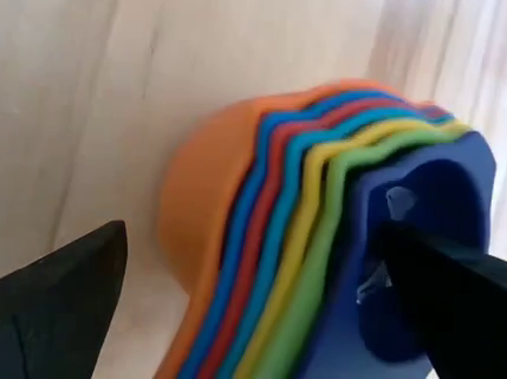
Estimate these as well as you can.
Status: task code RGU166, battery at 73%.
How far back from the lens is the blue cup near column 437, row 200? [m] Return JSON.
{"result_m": 0.102}
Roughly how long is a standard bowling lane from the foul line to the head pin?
It is about 18 metres, or 60 feet, from the foul line to the head pin.
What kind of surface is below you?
A light wooden surface
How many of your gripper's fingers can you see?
I can see two of my gripper's fingers.
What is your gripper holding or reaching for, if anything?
My fingers are on either side of the wall of a colourful nested stack of cup-like items, but they don't look closed on it.
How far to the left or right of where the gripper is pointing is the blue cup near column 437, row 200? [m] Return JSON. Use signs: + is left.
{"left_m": -0.046}
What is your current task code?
My task code is RGU166.
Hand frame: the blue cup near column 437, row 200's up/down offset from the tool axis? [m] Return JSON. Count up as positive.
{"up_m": 0.012}
